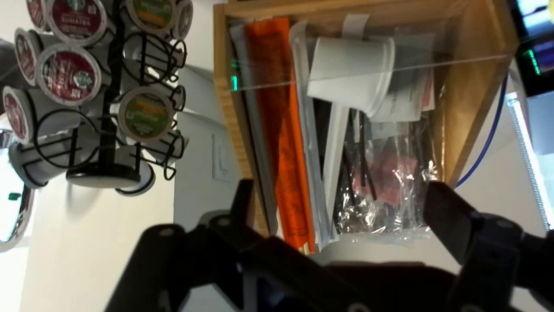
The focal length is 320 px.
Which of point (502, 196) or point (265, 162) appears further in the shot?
point (502, 196)

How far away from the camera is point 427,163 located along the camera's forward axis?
260mm

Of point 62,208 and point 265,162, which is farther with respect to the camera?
point 62,208

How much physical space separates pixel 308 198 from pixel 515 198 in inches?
26.53

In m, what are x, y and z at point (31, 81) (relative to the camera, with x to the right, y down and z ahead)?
(-0.231, -0.071, 0.296)

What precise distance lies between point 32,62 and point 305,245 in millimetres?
303

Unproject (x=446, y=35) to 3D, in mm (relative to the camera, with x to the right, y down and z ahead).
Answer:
(113, -82, 215)

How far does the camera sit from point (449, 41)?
217 millimetres

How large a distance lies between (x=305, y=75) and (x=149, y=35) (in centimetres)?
20.1

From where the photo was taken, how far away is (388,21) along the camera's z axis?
0.21 metres

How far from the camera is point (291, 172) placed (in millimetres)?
259

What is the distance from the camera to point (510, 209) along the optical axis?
0.72 metres

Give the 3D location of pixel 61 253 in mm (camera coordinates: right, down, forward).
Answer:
(-567, 250, 827)

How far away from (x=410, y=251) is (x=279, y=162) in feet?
2.16

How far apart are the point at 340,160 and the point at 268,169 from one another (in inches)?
2.41

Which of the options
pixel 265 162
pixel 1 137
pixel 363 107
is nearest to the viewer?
pixel 363 107

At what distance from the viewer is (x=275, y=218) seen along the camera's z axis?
0.972 feet

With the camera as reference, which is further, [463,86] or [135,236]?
[135,236]

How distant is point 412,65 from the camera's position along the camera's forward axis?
219mm

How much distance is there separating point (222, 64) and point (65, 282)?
873mm

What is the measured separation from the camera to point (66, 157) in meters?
0.30

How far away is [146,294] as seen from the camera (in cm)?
8.0

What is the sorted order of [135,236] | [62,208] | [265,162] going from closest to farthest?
[265,162], [135,236], [62,208]
